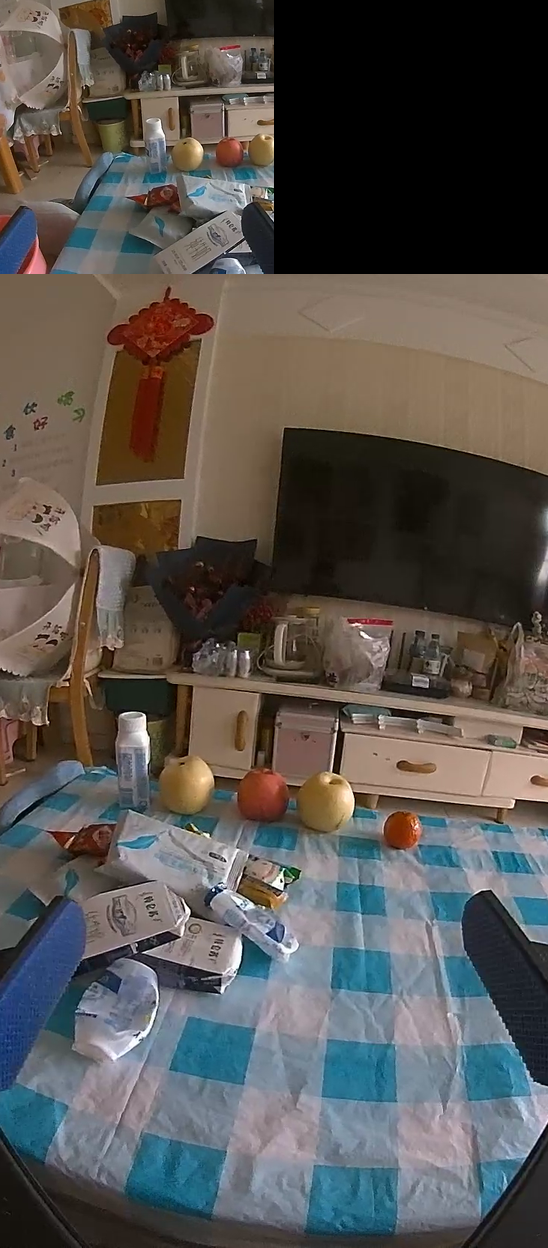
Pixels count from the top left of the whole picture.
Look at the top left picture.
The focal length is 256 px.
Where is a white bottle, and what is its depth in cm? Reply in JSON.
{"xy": [155, 144], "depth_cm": 61.2}
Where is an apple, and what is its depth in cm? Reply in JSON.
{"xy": [229, 151], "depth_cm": 60.2}
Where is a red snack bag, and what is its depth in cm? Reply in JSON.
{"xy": [158, 196], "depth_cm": 47.2}
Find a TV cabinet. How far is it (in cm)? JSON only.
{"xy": [245, 109], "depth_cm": 152.0}
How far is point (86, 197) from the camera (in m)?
0.584
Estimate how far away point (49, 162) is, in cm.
184.8
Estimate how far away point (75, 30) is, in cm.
138.1
